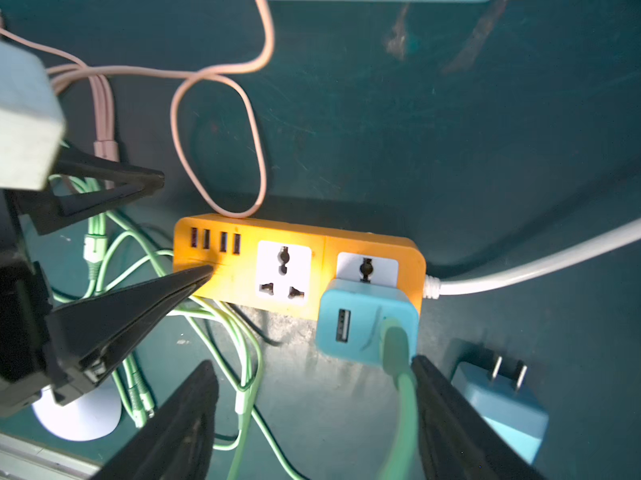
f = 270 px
1. Is the orange power strip seen at (x=245, y=270) on the gripper's right or left side?
left
2. What's the camera's distance to the orange power strip seen at (x=245, y=270)? In inches, please. Roughly is fine.
7 inches
